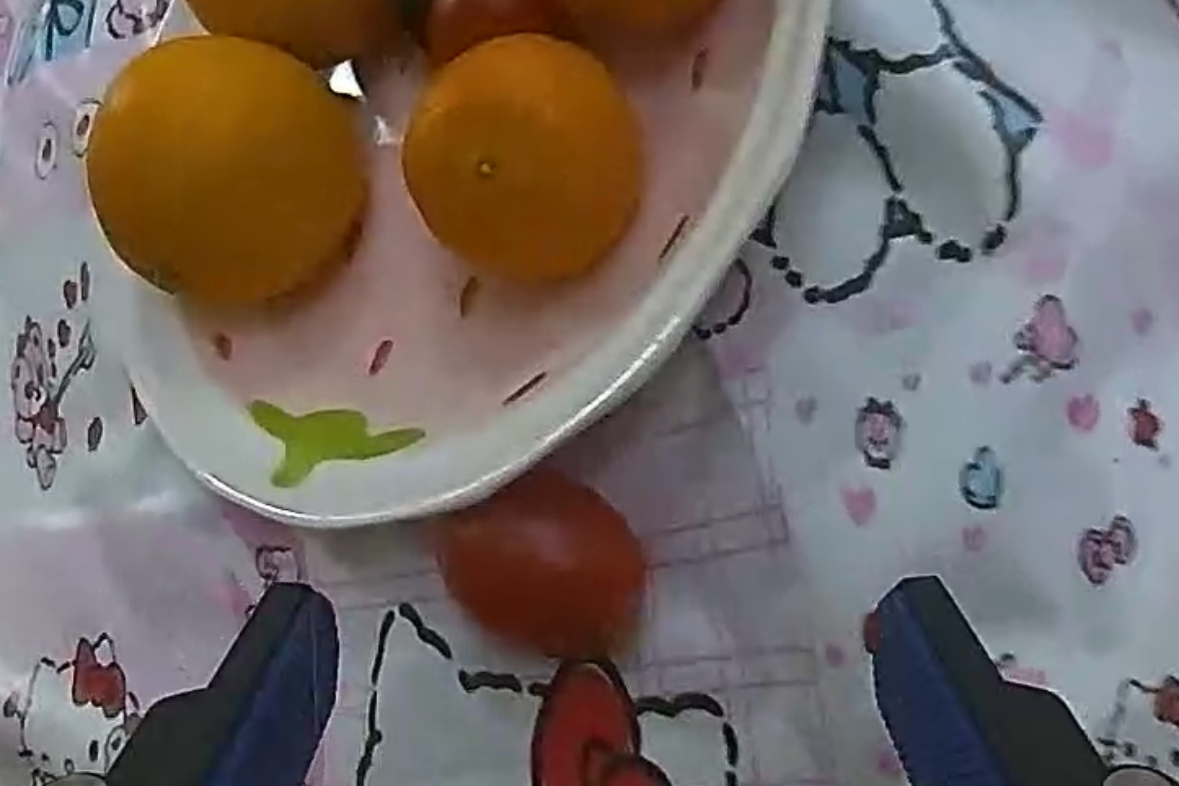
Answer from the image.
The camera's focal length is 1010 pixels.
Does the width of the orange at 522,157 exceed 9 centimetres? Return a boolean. false
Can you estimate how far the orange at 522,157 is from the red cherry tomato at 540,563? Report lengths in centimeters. Estimated: 6.9 centimetres.
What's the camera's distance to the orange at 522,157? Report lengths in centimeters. It's roughly 17.0 centimetres from the lens.
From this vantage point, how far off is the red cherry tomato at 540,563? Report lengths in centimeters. It's 16.5 centimetres away.
